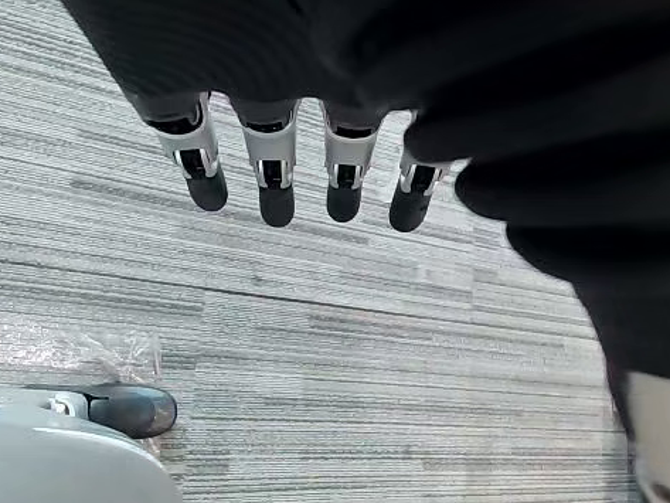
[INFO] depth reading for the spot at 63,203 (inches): 20.8
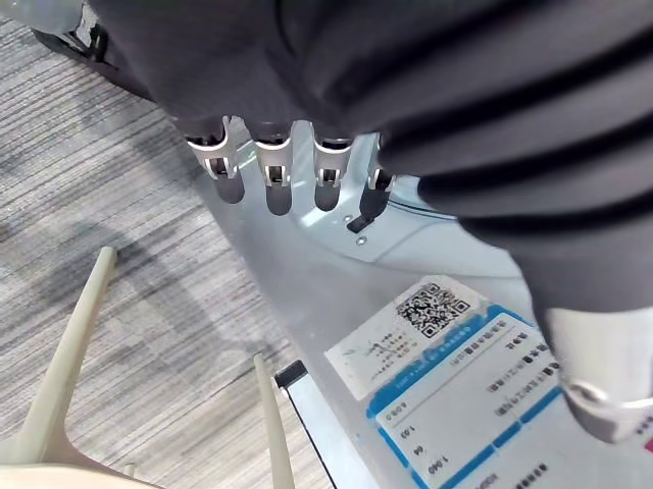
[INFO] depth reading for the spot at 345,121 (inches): 2.5
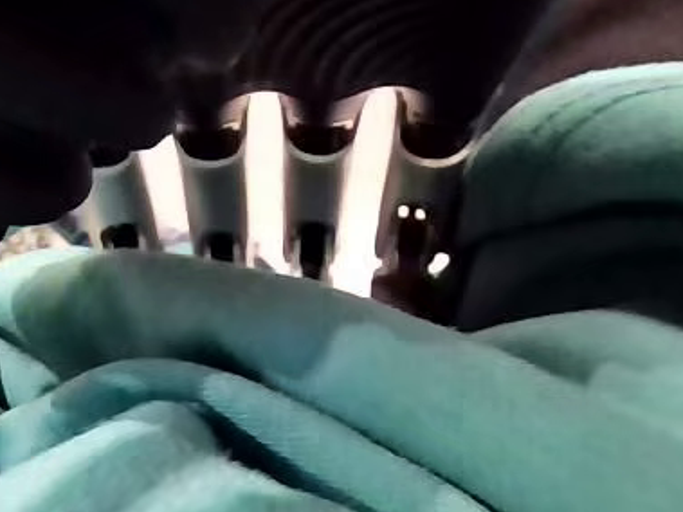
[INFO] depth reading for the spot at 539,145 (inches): 3.1
